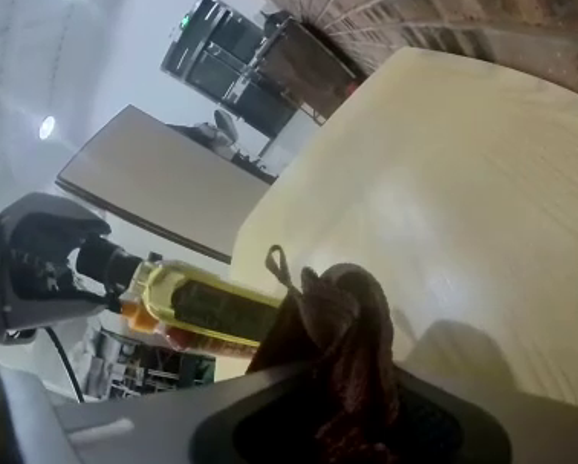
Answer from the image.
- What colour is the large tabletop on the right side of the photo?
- Pale yellow or beige
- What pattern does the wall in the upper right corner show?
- The wall has a brick pattern.
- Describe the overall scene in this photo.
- A tilted view shows a tabletop in an indoor room, with dark grey and light grey robot parts along the left and bottom edges. A dark reddish-brown cloth with a small loop is bunched up near the bottom, next to a yellow-edged object. More furniture and equipment can be seen in the background.
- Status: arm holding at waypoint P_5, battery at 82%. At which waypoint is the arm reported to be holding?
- The arm is holding at waypoint P_5.
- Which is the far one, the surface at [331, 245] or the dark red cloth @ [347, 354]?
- The surface at [331, 245]
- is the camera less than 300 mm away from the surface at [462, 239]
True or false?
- True
